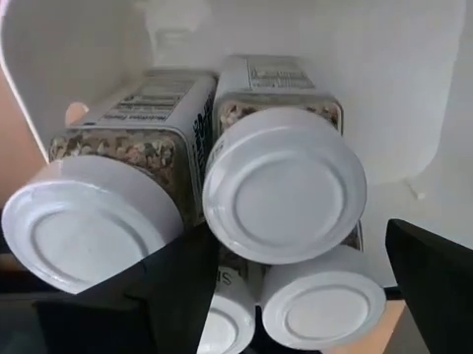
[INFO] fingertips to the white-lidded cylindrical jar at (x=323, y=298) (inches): 1
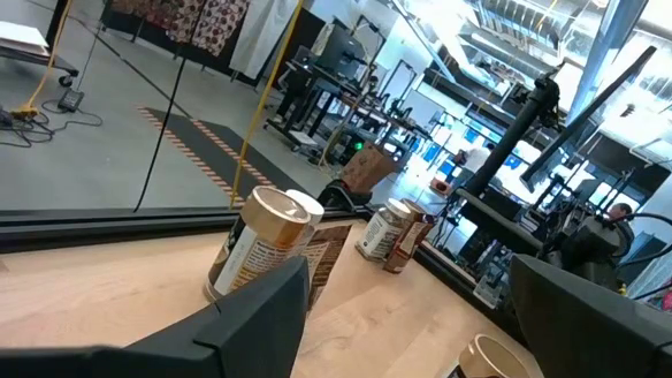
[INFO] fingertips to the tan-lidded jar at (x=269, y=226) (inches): 9
